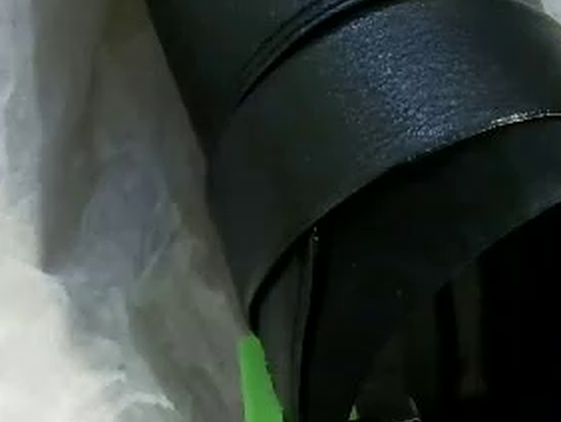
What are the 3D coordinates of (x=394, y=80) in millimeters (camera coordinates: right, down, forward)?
(15, -17, 93)

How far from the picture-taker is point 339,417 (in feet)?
0.330

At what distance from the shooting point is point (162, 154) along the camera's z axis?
0.167 m

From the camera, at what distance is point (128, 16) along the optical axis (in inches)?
6.22

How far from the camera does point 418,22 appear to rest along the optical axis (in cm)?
9.6

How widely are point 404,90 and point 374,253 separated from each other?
0.021 metres

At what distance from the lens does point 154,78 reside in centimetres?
16.2

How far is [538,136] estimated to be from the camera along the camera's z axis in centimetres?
9.1

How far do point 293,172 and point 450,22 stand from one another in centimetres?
3.0

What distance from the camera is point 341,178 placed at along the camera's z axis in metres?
0.092

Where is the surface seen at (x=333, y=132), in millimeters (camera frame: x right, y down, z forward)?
(7, -10, 94)

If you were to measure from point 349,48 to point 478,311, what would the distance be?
0.165 ft

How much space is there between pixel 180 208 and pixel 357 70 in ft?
0.277

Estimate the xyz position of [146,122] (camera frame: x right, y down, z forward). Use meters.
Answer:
(-0.031, -0.020, 0.164)

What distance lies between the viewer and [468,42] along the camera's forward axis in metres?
0.094

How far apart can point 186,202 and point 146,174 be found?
0.038 feet

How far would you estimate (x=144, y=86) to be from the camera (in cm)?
16.2
